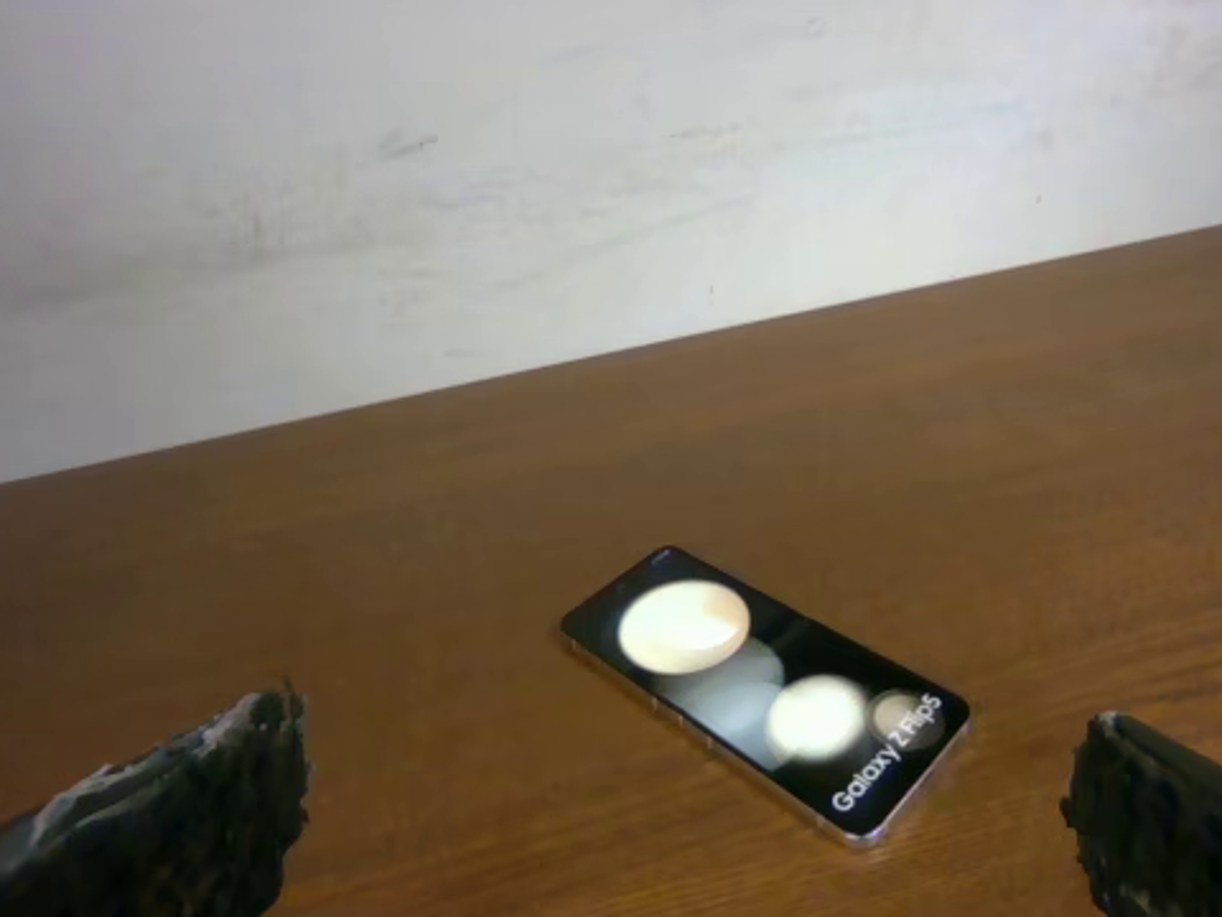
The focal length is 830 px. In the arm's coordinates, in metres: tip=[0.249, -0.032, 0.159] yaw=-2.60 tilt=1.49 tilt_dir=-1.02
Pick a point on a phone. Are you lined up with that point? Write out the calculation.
Phone: pixel (823, 714)
Going straight down, the gripper lands: below the picture
Error right in the picture ≈ 0.020 m
Error up in the picture ≈ 0.148 m
Picture right, in the arm's axes = (cos(yaw), sin(yaw)) = (cos(-2.60), sin(-2.60)) = (-0.857, -0.516)
Picture up, in the arm's axes = (-sin(yaw), cos(yaw)) = (0.516, -0.857)
Move = error right × picture right + error up × picture up = 0.020 × (-0.857, -0.516) + 0.148 × (0.516, -0.857) = (0.059, -0.137) m
Target = tip + move = (0.249, -0.032) + (0.059, -0.137) = (0.308, -0.169) m
Length of the move = √(0.059² + (-0.137)²) = 0.149 m
Lined up (within 0.02 m)? 0.149 ≥ 0.02, so no
